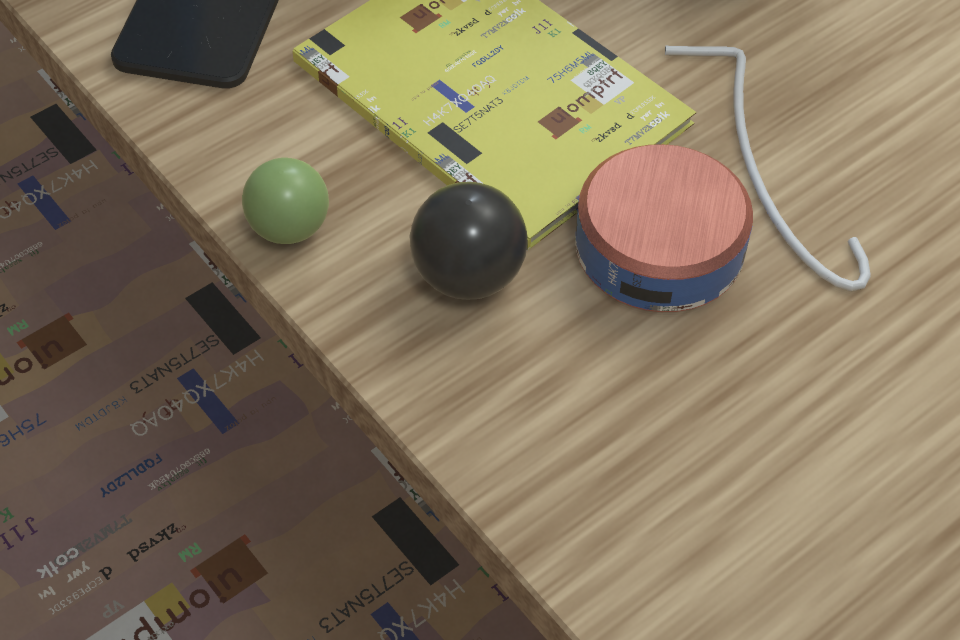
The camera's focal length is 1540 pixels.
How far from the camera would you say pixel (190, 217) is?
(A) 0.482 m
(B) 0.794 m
(B) 0.794 m

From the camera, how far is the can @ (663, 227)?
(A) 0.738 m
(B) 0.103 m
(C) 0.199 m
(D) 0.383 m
(A) 0.738 m

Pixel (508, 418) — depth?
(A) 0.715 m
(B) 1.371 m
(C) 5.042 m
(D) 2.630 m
(A) 0.715 m

